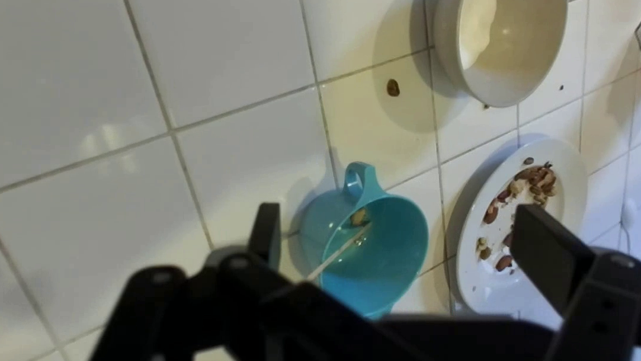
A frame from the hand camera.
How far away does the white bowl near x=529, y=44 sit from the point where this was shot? 37.0 centimeters.
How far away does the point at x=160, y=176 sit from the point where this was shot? 28.5 centimeters.
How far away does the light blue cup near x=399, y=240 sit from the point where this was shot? 35.8 centimeters.
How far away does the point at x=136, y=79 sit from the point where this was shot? 26.1 centimeters.
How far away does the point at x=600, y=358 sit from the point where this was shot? 7.5 centimeters.
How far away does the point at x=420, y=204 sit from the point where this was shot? 41.6 centimeters.
